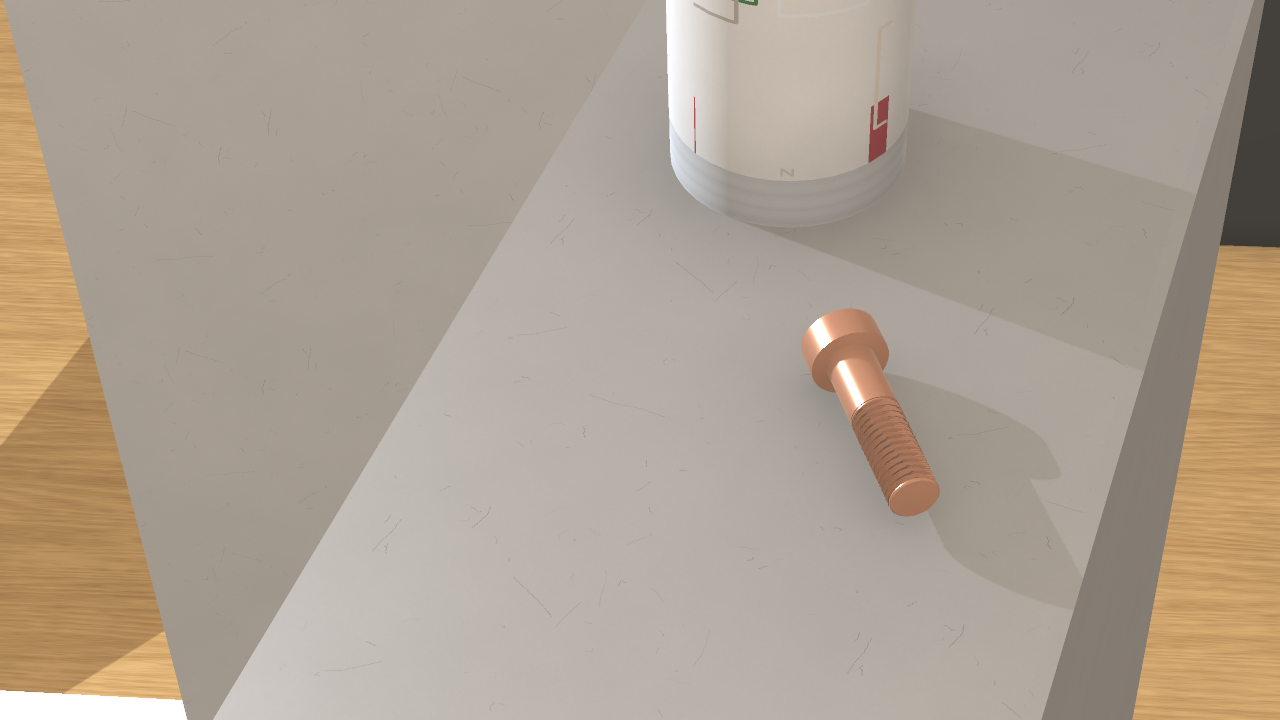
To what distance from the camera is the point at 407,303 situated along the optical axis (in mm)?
855

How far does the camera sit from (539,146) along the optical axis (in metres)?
0.815

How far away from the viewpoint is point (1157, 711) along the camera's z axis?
219.7 cm

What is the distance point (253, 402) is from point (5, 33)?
2.276 meters

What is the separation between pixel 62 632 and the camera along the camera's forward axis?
2.302 m

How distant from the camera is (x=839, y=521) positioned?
1.727 ft

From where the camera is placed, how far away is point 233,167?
80.3 cm

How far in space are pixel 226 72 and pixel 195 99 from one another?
1.5 centimetres

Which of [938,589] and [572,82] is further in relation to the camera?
[572,82]

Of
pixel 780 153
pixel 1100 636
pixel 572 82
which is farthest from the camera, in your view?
pixel 572 82

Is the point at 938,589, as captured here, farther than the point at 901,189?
No

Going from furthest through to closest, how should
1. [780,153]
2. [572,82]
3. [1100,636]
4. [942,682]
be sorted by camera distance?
[572,82] → [1100,636] → [780,153] → [942,682]

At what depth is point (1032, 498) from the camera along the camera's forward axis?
0.530 metres

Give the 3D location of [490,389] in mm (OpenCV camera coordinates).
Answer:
(-35, 7, 560)

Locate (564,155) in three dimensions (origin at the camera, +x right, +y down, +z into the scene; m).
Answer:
(-0.020, -0.053, 0.622)

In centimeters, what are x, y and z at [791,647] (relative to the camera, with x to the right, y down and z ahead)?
(3.2, 6.0, 50.1)

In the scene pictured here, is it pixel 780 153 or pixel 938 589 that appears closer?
pixel 938 589

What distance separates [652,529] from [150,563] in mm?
448

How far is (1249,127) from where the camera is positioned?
2.540 m

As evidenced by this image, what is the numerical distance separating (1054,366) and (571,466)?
0.116m

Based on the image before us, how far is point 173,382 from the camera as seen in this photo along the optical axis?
86.6cm

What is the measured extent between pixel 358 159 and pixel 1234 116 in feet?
0.950

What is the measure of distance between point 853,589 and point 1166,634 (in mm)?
1820
